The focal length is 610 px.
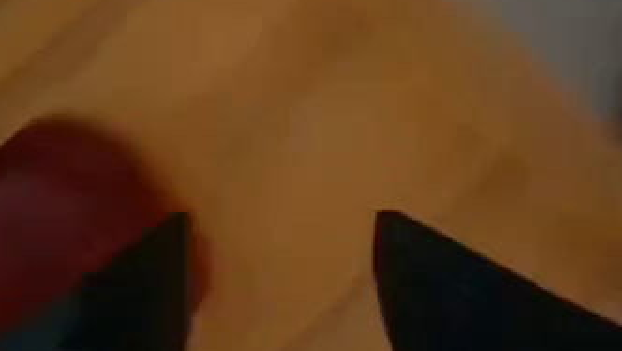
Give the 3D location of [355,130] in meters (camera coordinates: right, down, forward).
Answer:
(0.015, -0.017, 0.226)

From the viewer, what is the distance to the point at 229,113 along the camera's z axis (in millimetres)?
228

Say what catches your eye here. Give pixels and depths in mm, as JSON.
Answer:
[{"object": "red apple", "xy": [36, 233], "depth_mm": 177}]

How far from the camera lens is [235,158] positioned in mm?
228

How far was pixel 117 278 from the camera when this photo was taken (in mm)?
74

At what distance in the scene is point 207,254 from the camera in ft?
0.752

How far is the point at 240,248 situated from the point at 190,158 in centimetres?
3.9

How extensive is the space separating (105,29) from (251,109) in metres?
0.067

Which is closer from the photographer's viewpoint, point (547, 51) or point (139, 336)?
point (139, 336)

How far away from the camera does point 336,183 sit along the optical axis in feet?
0.745

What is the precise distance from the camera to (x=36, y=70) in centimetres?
23.0

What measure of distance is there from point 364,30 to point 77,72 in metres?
0.112

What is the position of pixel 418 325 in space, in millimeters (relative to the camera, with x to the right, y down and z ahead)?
(15, 21, 91)

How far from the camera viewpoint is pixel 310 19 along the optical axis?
22.6 cm

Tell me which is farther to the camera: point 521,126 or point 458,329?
point 521,126

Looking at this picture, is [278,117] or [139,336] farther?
[278,117]

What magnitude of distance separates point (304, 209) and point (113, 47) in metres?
0.097

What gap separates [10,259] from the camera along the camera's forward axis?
0.177 metres
